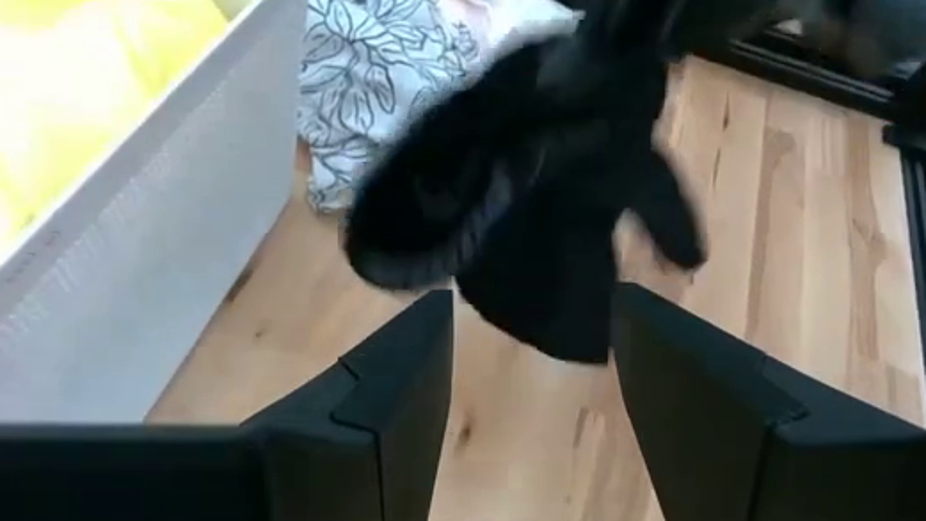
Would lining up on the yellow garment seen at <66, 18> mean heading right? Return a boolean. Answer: False
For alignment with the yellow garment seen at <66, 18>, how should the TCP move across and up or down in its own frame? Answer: Left: 212 mm, up: 52 mm
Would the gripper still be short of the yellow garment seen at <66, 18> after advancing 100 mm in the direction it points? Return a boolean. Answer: True
